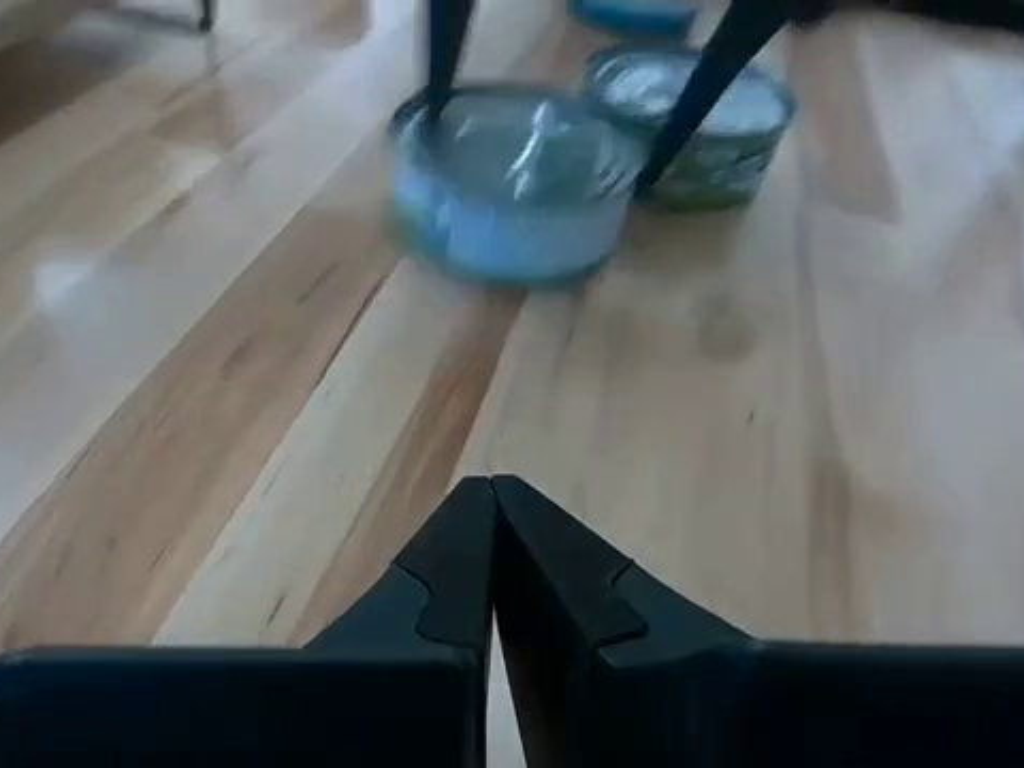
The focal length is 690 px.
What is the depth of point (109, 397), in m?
0.181
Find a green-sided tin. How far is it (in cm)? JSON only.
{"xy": [634, 73], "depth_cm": 27.7}
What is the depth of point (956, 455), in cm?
18.8
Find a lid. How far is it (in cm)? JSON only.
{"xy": [521, 148], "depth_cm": 22.6}
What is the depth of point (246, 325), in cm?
20.4
